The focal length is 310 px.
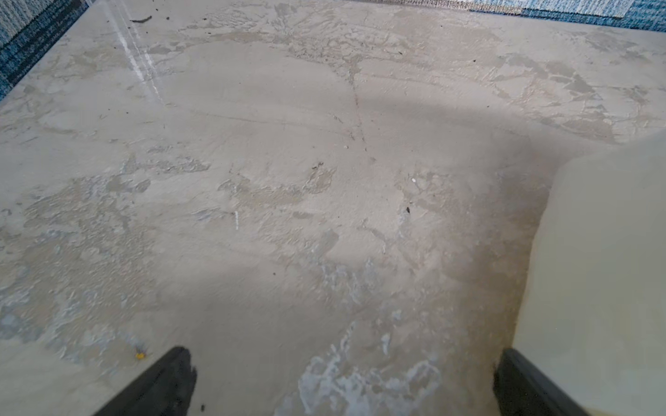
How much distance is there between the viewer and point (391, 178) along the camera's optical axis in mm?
212

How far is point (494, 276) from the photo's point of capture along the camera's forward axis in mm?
179

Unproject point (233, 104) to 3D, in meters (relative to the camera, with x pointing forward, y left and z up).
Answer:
(0.242, 0.077, 0.075)

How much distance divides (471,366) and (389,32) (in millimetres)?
284

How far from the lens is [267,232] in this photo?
18.9cm

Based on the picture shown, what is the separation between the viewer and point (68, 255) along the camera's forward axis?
0.583ft

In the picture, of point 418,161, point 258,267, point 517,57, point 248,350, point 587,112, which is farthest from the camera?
point 517,57

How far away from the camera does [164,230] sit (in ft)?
0.61

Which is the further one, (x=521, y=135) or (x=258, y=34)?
(x=258, y=34)

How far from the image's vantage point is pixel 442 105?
253 mm

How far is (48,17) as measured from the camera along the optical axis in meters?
0.33

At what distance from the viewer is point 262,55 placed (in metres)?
0.28

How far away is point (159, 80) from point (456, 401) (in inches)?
11.29

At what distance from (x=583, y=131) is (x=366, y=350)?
0.24m

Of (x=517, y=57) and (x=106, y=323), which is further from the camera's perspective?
(x=517, y=57)

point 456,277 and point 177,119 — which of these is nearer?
point 456,277

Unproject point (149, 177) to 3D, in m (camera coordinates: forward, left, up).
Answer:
(0.205, 0.117, 0.019)

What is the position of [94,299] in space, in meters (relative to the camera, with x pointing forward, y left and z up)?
(0.167, 0.119, -0.043)

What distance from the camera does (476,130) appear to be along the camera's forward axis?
0.24 meters

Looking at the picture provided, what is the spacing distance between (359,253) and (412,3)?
29.6cm

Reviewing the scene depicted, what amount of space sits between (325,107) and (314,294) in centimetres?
13.9

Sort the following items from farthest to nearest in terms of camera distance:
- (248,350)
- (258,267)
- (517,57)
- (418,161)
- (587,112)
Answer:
(517,57), (587,112), (418,161), (258,267), (248,350)

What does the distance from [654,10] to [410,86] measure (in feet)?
1.24
